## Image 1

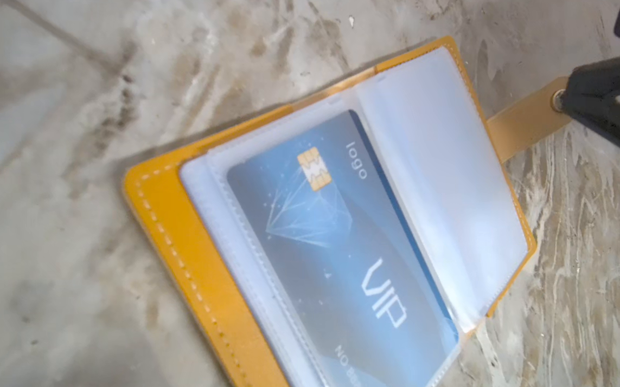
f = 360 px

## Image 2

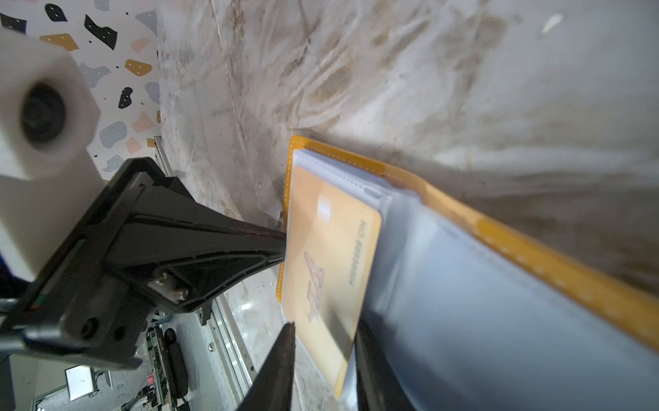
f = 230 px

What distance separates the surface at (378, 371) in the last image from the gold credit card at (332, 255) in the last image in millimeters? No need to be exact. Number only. 39
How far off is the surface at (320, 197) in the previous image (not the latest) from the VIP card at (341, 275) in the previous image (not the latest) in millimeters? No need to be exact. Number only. 22
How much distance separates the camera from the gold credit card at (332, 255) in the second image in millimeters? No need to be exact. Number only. 93
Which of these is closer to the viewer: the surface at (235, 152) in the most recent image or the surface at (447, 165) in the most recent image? surface at (447, 165) in the most recent image
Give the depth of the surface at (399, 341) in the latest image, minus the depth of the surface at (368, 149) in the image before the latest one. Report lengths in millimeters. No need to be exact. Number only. -48
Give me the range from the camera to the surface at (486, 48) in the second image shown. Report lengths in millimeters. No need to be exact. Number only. 61
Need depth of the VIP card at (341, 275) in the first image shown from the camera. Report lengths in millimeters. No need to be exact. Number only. 106
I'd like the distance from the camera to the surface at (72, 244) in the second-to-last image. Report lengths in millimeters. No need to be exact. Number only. 78
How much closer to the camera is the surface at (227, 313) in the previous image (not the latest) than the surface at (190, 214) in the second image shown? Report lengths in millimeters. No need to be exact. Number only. 35
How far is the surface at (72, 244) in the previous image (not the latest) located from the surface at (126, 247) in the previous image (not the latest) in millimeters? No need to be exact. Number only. 11
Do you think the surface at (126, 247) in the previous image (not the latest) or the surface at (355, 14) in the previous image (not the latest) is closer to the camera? surface at (126, 247) in the previous image (not the latest)
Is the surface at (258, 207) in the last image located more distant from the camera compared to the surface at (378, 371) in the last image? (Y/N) Y.
